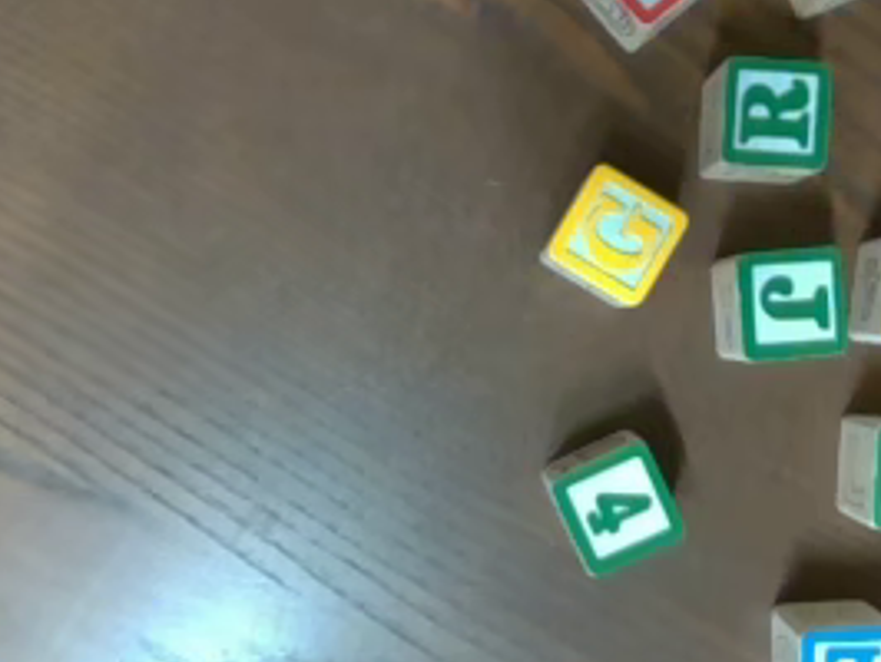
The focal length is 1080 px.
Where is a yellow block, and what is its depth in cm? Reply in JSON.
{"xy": [621, 230], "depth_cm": 30.0}
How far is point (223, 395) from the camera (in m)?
0.329
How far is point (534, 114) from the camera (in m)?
0.327
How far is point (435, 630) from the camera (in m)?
0.331
